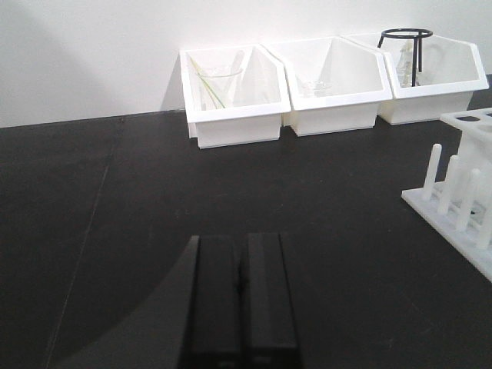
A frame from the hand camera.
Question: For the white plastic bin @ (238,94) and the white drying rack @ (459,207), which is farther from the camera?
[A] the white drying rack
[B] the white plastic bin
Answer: [B] the white plastic bin

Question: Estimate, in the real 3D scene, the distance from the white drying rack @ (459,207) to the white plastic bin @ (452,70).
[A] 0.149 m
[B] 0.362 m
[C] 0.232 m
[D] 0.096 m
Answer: [B] 0.362 m

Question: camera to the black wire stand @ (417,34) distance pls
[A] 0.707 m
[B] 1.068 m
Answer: [A] 0.707 m

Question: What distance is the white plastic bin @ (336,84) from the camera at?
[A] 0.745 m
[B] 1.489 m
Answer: [A] 0.745 m

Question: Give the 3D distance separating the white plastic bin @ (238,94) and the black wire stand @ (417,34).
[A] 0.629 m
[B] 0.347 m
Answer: [B] 0.347 m

